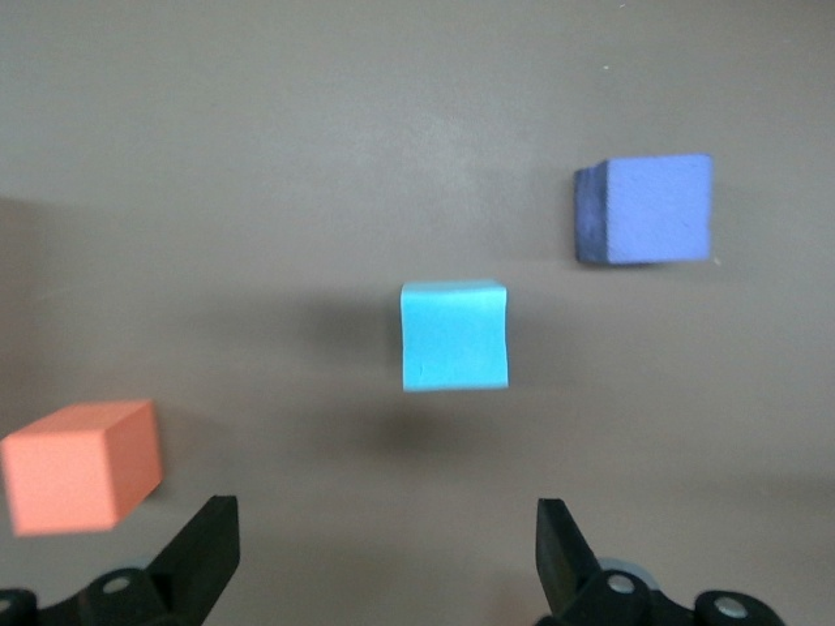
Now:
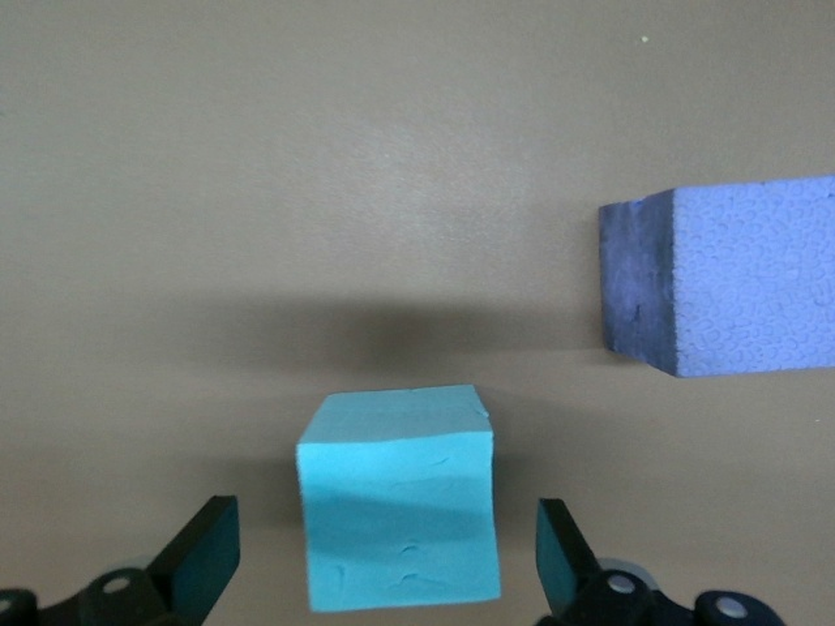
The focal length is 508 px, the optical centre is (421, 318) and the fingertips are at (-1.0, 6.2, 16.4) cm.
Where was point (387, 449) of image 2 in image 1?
[448, 298]
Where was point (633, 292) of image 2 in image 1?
[590, 221]
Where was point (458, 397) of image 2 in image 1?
[487, 281]
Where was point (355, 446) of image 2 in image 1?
[432, 296]
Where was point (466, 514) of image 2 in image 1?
[490, 336]
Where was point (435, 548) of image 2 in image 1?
[472, 355]
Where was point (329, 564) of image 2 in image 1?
[414, 360]
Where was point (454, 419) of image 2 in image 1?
[485, 285]
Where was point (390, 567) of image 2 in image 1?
[448, 367]
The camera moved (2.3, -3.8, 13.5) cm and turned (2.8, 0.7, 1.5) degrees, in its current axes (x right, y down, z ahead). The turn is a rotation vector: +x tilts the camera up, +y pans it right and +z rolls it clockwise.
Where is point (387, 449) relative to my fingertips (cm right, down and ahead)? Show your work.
In image 1: (448, 298)
Lens distortion: small
Without the rotation = (448, 298) rotated by (-2.8, -0.7, -1.5) degrees = (442, 322)
Shift in y = 322 - 449 = -127 px
Pixels from centre = 322 - 318 = 4 px
Depth = (focal length * move down - pixels from centre * move ahead) / shift = (508 * (-3.8) - 4 * 13.5) / (-127) = (-1930.4 - 54) / (-127) = -1984.4 / (-127) = 15.6 cm
Right of the camera = (x - centre x) * depth / focal length = (387 - 421) * 15.6 / 508 = -1.0 cm
Down from the camera = (y - centre y) * depth / focal length = (449 - 318) * 15.6 / 508 = 4.0 cm
From the fingertips = (right, down, depth) - fingertips = (-1.0, 4.0, 15.6) - (-1.0, 6.2, 16.4) = (0.0, -2.2, -0.8) cm
Between the fingers? no
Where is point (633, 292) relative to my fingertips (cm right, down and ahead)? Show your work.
In image 1: (590, 221)
Lens distortion: small
Without the rotation = (590, 221) rotated by (-2.8, -0.7, -1.5) degrees = (580, 243)
Shift in x = 580 - 633 = -53 px
Pixels from centre = 580 - 421 = 159 px
Depth = (focal length * move right - pixels from centre * move ahead) / shift = (508 * 2.3 - 159 * 13.5) / (-53) = (1168.4 - 2146.5) / (-53) = -978.1 / (-53) = 18.5 cm
Right of the camera = (x - centre x) * depth / focal length = (633 - 421) * 18.5 / 508 = 7.7 cm
Down from the camera = (y - centre y) * depth / focal length = (292 - 318) * 18.5 / 508 = -0.9 cm
From the fingertips = (right, down, depth) - fingertips = (7.7, -0.9, 18.5) - (-1.0, 6.2, 16.4) = (8.7, -7.1, 2.1) cm
Between the fingers? no
